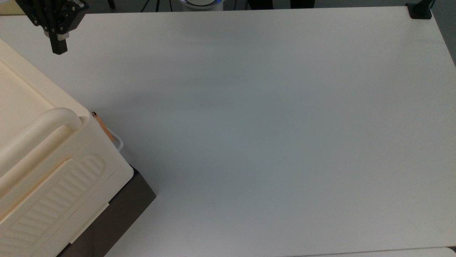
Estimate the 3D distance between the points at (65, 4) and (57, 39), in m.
0.064
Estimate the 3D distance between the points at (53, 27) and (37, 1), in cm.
4.1
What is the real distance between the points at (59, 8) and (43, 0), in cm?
2.2
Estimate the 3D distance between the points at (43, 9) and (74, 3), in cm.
5.9
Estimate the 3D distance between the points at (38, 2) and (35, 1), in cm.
0.4
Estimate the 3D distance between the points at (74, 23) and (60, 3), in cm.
3.2
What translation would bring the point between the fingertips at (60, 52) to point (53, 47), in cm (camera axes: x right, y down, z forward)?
-0.3, -0.5, -1.5
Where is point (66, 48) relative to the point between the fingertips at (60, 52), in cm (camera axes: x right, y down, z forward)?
1.4, -0.4, -0.8
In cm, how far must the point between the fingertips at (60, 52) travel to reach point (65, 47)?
1.7
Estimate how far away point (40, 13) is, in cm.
49.9
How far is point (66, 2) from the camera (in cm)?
49.6
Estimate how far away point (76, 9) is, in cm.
47.9
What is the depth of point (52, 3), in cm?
48.5
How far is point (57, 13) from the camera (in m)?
0.511
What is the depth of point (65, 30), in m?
0.507
